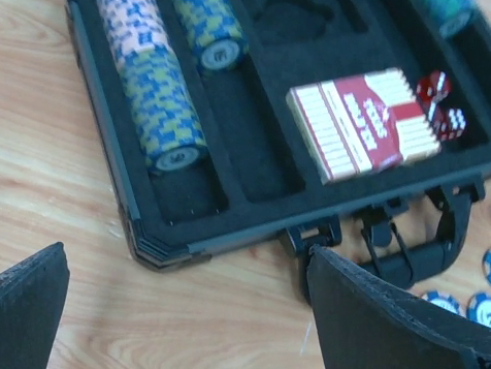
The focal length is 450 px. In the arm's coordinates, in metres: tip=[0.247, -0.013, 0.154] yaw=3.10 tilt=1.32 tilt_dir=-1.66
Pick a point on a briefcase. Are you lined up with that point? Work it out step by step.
Briefcase: at (256, 158)
Where the gripper would land, going straight down: (145, 324)
Error right in the image: about 0.064 m
Error up in the image: about 0.104 m
Image right, in the arm's axes = (cos(yaw), sin(yaw)) = (cos(3.10), sin(3.10)) = (-0.999, 0.042)
Image up, in the arm's axes = (-sin(yaw), cos(yaw)) = (-0.042, -0.999)
Move = error right * image right + error up * image up = 0.064 * (-0.999, 0.042) + 0.104 * (-0.042, -0.999) = (-0.068, -0.101) m
Goal = tip + move = (0.247, -0.013) + (-0.068, -0.101) = (0.179, -0.114) m
Distance to move = sqrt((-0.068)^2 + (-0.101)^2) = 0.122 m
Lined up (within 0.02 m)? 0.122 >= 0.02, so no
